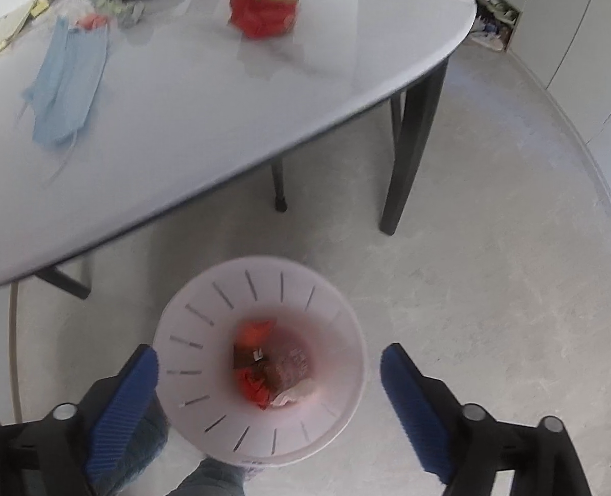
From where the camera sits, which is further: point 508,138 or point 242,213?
point 508,138

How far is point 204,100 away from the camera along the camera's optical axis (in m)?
0.177

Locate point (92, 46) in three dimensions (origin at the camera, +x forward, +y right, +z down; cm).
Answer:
(23.4, -22.3, -23.1)

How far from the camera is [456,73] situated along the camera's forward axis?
1283mm

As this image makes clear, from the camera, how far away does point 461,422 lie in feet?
0.219

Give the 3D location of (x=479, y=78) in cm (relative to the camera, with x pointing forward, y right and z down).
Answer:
(128.9, 93.0, -88.2)

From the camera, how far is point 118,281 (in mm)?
902

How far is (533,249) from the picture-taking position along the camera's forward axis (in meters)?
0.950

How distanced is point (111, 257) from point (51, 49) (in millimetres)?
811

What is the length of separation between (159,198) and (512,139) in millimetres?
1493

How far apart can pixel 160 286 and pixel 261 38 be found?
0.858m

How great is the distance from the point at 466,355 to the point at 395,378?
908 millimetres

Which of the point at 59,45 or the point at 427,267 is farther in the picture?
the point at 427,267

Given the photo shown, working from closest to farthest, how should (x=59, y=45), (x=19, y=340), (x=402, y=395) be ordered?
(x=402, y=395), (x=59, y=45), (x=19, y=340)

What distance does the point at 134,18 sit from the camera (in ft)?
0.817

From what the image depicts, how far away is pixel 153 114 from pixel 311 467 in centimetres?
88.9

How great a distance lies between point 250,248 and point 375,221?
400mm

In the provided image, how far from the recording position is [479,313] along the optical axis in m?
0.873

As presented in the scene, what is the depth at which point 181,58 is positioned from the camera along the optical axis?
19.9 centimetres

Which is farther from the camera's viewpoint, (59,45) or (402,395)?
(59,45)

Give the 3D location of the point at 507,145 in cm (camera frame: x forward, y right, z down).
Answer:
(112.4, 89.8, -45.4)

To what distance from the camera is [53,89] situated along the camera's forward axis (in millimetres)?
209

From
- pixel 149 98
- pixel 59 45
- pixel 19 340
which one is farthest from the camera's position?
pixel 19 340
